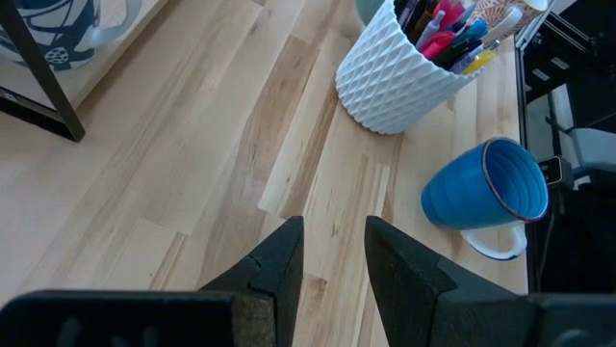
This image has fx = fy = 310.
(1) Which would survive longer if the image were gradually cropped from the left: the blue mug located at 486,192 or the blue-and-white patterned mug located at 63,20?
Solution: the blue mug
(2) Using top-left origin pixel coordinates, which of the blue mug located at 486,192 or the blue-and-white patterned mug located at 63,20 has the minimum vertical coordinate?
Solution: the blue-and-white patterned mug
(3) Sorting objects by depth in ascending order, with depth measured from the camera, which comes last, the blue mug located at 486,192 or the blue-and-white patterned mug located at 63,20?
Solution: the blue mug
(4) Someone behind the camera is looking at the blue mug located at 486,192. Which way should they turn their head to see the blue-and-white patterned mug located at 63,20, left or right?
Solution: left
